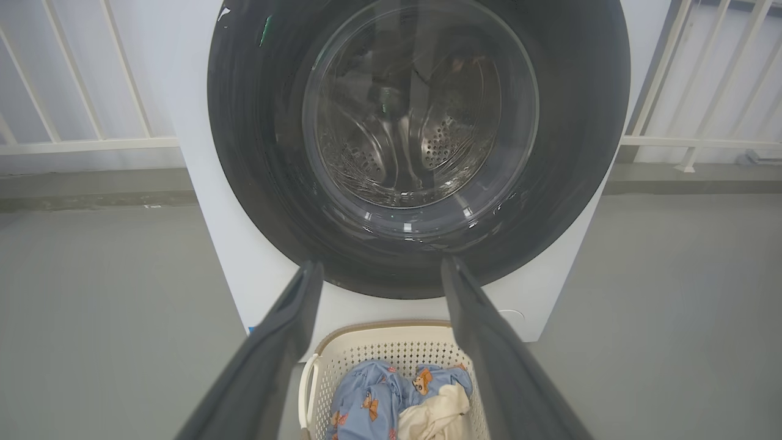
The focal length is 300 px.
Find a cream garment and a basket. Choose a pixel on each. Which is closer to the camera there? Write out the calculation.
Cream garment: pixel (432, 420), depth ≈ 44.2 cm
Basket: pixel (408, 343), depth ≈ 54.7 cm
Comparison: 44.2 < 54.7
Closer: cream garment
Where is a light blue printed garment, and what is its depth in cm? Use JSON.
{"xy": [376, 393], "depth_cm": 47.5}
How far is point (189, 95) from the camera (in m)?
0.330
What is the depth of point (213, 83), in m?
0.305
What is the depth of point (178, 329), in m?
0.665
